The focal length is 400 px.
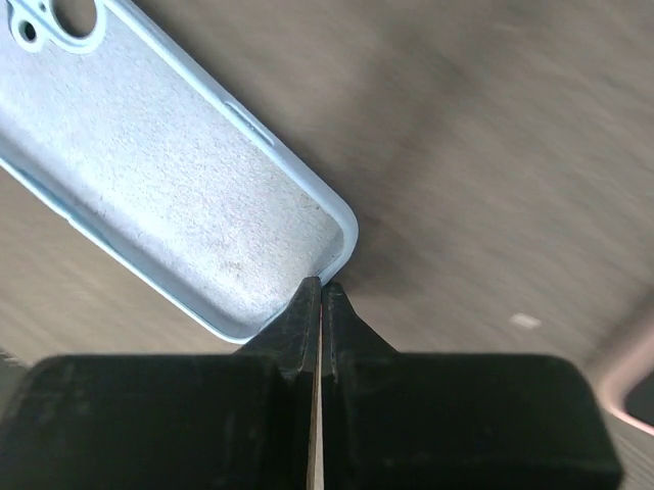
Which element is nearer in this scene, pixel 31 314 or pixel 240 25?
pixel 240 25

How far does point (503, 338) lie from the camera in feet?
0.487

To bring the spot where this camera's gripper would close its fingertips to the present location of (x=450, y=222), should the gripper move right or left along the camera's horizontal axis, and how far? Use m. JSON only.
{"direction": "right", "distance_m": 0.044}

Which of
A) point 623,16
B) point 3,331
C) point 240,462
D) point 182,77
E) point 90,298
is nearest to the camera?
point 240,462

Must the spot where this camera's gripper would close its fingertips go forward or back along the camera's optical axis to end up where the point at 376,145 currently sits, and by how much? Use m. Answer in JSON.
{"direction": "back", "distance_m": 0.020}

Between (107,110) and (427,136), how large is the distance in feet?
0.363

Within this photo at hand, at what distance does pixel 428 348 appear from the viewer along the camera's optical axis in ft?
0.514

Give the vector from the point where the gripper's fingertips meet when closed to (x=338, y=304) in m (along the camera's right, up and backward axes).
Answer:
(0.006, 0.001, 0.035)

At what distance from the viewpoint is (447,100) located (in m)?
0.120

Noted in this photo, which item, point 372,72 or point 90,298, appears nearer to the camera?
point 372,72

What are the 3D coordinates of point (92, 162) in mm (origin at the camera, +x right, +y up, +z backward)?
(-89, 31, -149)

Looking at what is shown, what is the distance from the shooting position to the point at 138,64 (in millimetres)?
131

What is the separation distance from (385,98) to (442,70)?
18 mm

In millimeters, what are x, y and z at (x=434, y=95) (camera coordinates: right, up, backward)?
(32, 45, -120)

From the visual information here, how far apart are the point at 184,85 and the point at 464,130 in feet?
0.300

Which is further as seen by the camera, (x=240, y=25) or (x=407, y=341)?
(x=407, y=341)

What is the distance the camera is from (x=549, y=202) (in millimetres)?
126

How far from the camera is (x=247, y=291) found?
16.0cm

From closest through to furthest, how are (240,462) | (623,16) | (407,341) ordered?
1. (240,462)
2. (623,16)
3. (407,341)

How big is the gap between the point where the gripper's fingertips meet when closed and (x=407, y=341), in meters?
0.040

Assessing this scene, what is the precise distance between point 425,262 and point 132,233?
11.4 cm

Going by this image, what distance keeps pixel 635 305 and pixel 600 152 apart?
56 millimetres

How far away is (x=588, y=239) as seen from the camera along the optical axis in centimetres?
12.8

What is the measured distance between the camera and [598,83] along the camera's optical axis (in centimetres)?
11.1

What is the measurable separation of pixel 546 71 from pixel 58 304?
21.7 centimetres

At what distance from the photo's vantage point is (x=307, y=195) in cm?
13.9

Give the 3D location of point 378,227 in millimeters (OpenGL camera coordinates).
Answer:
(18, 6, -141)
